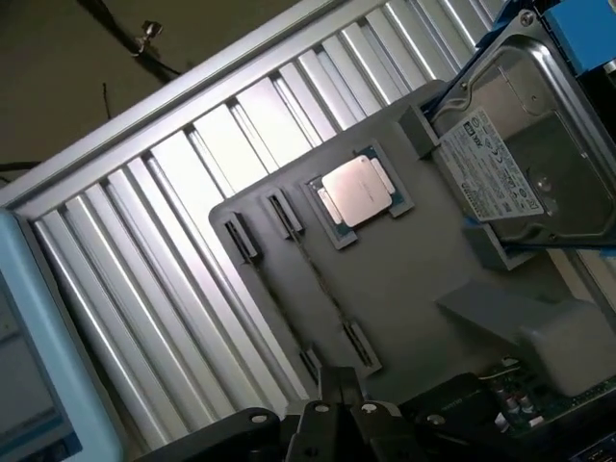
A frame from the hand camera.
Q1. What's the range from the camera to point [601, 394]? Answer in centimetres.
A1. around 19.8 centimetres

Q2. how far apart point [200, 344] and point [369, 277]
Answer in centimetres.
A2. around 14.0 centimetres

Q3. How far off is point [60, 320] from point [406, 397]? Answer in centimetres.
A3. around 25.6 centimetres

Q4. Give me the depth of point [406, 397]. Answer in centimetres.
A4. around 27.9 centimetres

